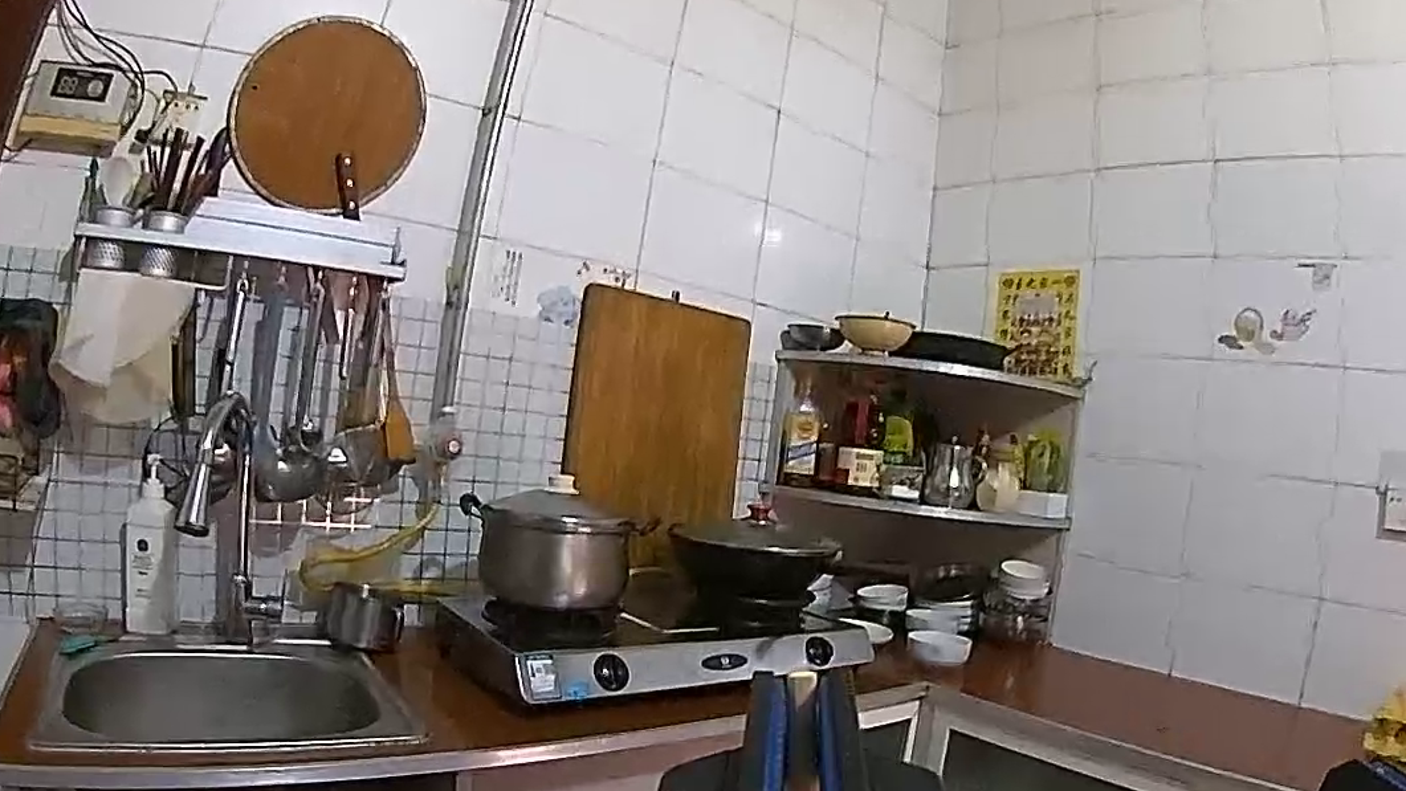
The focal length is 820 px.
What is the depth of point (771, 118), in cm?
186.5
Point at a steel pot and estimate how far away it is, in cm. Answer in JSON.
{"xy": [551, 551], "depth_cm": 118.7}
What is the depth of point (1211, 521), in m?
1.70
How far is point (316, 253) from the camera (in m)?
1.14
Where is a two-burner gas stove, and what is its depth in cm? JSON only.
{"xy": [669, 641], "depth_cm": 122.8}
